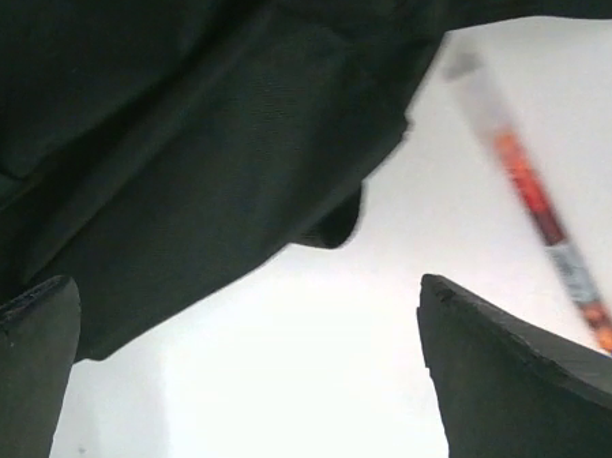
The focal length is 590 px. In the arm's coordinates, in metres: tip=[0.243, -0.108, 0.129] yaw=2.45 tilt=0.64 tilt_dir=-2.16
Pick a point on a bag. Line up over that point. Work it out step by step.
Bag: at (19, 87)
Where the gripper would land: (265, 215)
Offset right in the image ≈ -0.094 m
Offset up in the image ≈ 0.049 m
Image right, in the arm's axes = (cos(yaw), sin(yaw)) = (cos(2.45), sin(2.45)) = (-0.770, 0.638)
Image up, in the arm's axes = (-sin(yaw), cos(yaw)) = (-0.638, -0.770)
Move = offset right · image right + offset up · image up = -0.094 · (-0.770, 0.638) + 0.049 · (-0.638, -0.770) = (0.041, -0.098) m
New position = tip + move = (0.243, -0.108) + (0.041, -0.098) = (0.284, -0.206) m
Length of the move = √(0.041² + (-0.098)²) = 0.106 m
Lined up before the move (within 0.02 m)? 0.106 ≥ 0.02, so no
